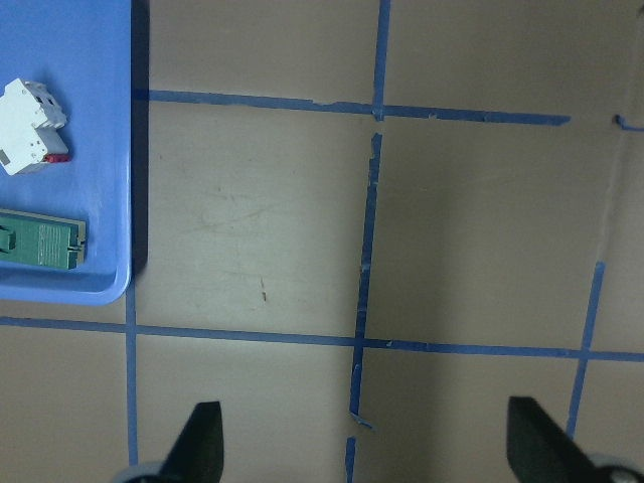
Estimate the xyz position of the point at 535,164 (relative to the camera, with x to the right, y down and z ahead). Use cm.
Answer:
(20.6, -7.5, 45.7)

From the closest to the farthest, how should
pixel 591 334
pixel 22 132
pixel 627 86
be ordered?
pixel 22 132 < pixel 627 86 < pixel 591 334

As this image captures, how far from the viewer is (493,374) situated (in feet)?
1.65

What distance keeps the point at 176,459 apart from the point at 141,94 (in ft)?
1.33

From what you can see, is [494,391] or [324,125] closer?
[324,125]

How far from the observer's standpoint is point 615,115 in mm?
448

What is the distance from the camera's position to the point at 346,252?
47.4cm

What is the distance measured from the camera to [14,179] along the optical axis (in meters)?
0.45

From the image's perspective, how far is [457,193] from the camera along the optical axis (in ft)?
1.52

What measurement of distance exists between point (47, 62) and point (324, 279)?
1.095 ft

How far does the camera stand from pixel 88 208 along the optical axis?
18.09 inches

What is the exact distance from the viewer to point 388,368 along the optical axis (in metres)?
0.50

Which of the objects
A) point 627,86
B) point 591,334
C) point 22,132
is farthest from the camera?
point 591,334

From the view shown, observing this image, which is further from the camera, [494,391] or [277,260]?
[494,391]

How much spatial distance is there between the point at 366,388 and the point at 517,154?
11.34 inches

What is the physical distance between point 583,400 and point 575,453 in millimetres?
471

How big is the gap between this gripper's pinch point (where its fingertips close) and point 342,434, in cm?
38.8

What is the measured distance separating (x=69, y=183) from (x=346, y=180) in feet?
0.89

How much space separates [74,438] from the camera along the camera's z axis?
515mm

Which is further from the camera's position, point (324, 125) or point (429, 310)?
point (429, 310)

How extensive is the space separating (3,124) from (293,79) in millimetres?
262

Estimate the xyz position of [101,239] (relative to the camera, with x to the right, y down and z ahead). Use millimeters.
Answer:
(-226, -1, 466)

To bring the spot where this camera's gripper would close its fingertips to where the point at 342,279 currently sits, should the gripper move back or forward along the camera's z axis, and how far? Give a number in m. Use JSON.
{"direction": "forward", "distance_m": 0.319}

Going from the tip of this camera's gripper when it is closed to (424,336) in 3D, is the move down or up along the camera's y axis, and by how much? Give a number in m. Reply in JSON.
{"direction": "down", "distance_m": 0.043}

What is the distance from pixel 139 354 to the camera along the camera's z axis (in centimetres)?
49.5

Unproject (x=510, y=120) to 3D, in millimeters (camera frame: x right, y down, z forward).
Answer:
(177, -116, 448)

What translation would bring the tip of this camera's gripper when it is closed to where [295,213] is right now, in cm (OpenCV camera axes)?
(-4.3, -8.5, 30.5)
